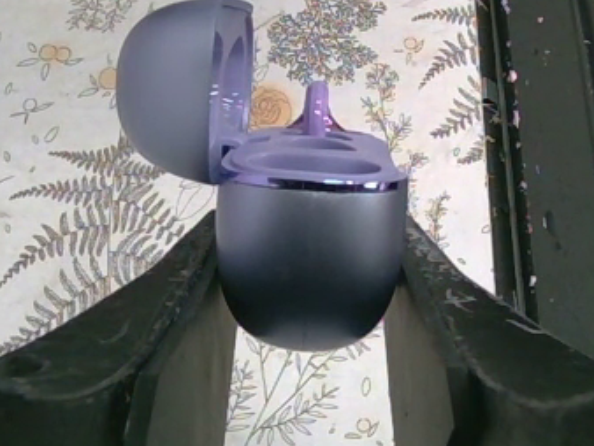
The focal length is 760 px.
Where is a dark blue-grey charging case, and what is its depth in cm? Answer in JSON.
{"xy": [310, 179], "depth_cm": 9.6}
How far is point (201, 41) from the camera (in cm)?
10.2
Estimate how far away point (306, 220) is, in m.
0.098
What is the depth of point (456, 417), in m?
0.074
